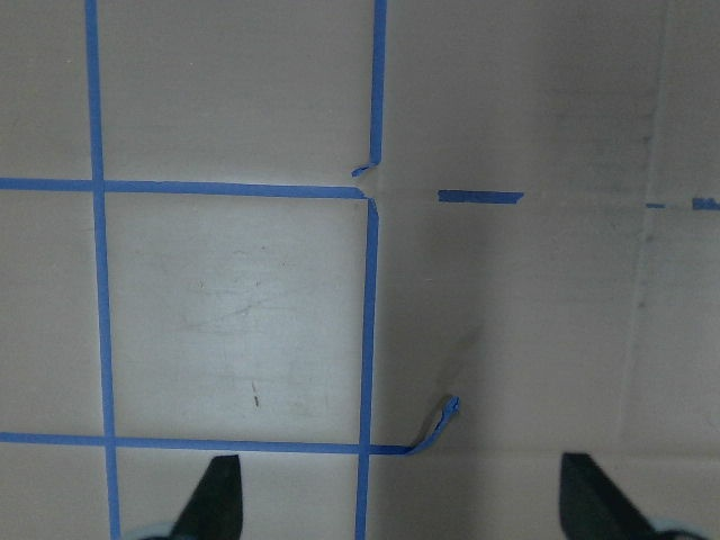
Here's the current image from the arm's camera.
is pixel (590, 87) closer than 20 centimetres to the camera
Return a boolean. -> False
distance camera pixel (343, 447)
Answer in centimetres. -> Around 49.4 centimetres.
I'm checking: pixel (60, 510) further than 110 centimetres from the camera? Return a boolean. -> False
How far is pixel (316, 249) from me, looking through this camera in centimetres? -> About 46.5 centimetres from the camera.
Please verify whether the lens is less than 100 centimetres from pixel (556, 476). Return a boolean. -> True
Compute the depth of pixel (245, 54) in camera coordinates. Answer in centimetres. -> It's 43.9 centimetres away.
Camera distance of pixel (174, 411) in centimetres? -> Pixel (174, 411) sits about 49.0 centimetres away.
